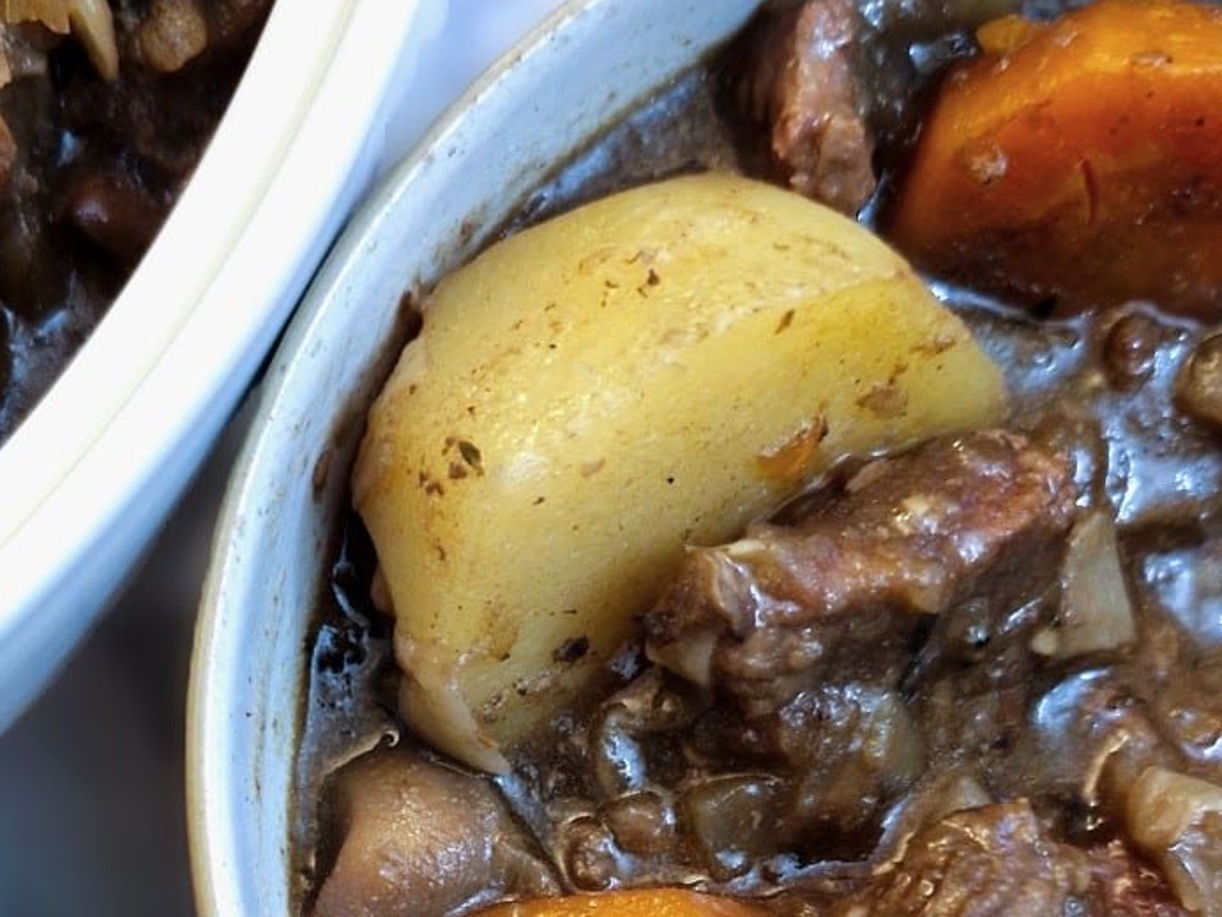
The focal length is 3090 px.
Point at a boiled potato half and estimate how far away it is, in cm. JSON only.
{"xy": [627, 428], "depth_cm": 23.6}
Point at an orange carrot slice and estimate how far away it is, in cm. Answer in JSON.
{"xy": [1138, 166], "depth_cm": 24.5}
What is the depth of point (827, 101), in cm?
24.4
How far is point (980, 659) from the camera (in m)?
0.249
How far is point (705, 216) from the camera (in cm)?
24.1
